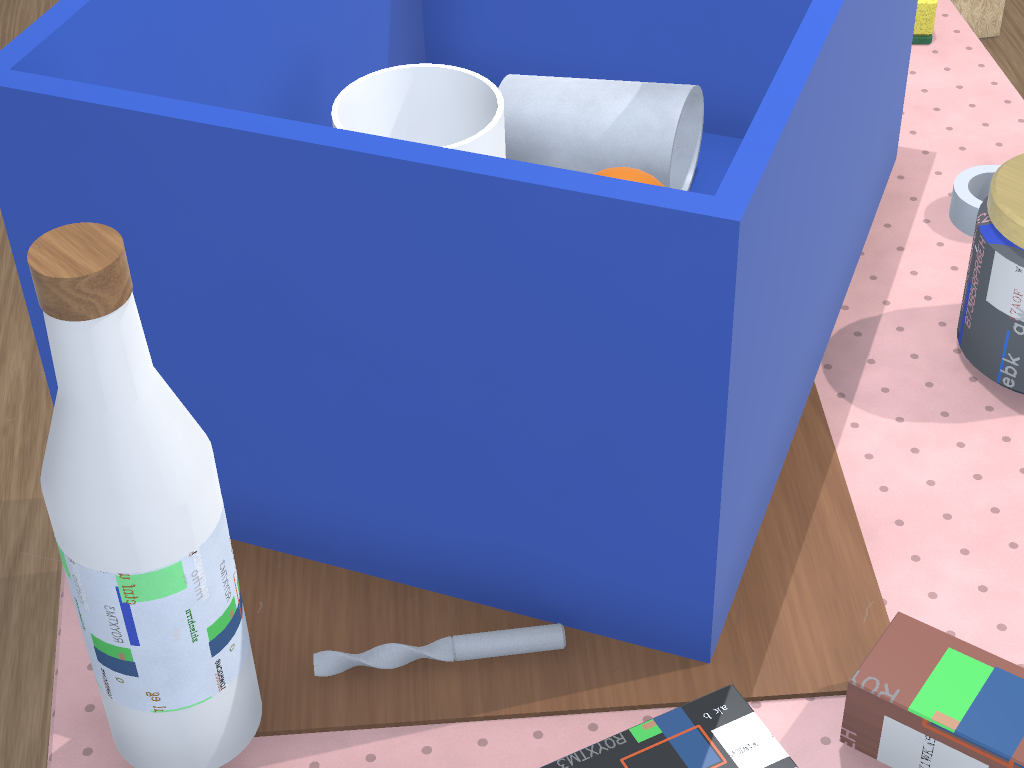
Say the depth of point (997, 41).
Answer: ~2283 mm
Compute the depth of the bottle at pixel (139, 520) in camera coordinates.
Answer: ~574 mm
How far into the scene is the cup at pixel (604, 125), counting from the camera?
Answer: ~910 mm
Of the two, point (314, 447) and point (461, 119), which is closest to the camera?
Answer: point (314, 447)
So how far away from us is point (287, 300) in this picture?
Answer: ~655 mm
